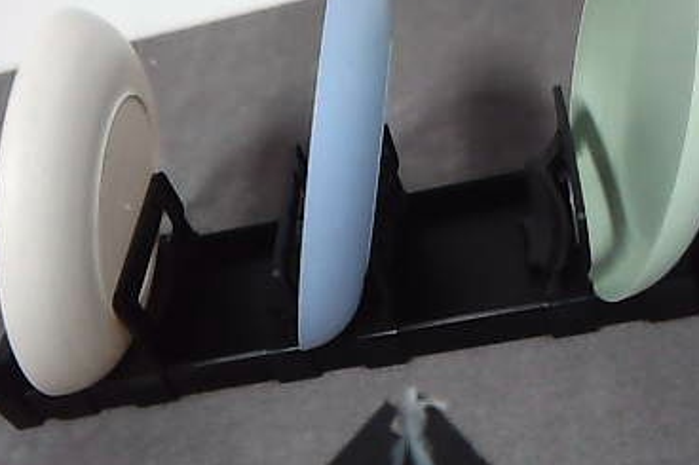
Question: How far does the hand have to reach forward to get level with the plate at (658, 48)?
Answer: The plate at (658, 48) is 30.7 cm ahead.

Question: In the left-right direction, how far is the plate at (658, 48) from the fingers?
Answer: Should be 11.7 cm to the right.

